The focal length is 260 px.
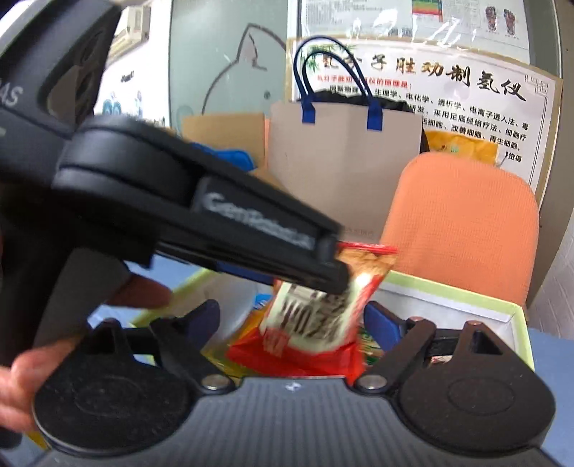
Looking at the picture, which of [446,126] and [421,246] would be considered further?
[446,126]

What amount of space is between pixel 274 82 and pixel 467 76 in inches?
29.21

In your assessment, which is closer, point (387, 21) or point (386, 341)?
point (386, 341)

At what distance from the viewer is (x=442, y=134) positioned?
28.04 inches

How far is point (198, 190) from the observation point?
6.2cm

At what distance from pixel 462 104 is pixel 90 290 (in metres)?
0.924

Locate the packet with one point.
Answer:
(323, 305)

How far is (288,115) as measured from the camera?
0.696 m

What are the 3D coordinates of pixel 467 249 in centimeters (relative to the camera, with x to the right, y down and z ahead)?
(36.3, 2.2, 48.3)

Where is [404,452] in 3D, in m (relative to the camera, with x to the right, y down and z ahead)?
(0.019, 0.038, 0.033)

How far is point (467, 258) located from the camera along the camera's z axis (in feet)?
1.588

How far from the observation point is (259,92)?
1.021 m

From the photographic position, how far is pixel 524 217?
1.360 ft

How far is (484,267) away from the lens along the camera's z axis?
1.533 ft

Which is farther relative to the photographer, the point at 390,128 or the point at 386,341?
the point at 390,128

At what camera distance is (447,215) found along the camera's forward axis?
1.627ft

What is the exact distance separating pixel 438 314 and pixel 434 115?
2.429 feet

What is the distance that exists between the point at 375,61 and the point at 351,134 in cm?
34.7
